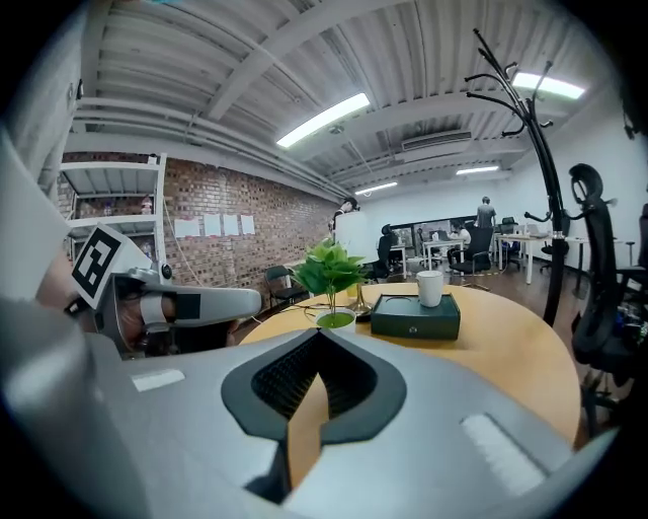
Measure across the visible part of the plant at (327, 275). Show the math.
Actual size ≈ 12.0 cm
Edges: (313, 293), (348, 252)
Size in the image = sqrt((348 - 313)^2 + (293 - 252)^2) = 54 px
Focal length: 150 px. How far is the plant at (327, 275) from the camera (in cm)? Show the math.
Depth = focal length * actual size / size in the image = 150 * 12.0 / 54 = 33.3 cm
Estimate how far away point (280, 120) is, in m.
1.89
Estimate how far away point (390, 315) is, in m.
0.40
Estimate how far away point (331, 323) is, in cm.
37.7
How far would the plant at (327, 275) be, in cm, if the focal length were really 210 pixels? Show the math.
Depth = focal length * actual size / size in the image = 210 * 12.0 / 54 = 46.7 cm
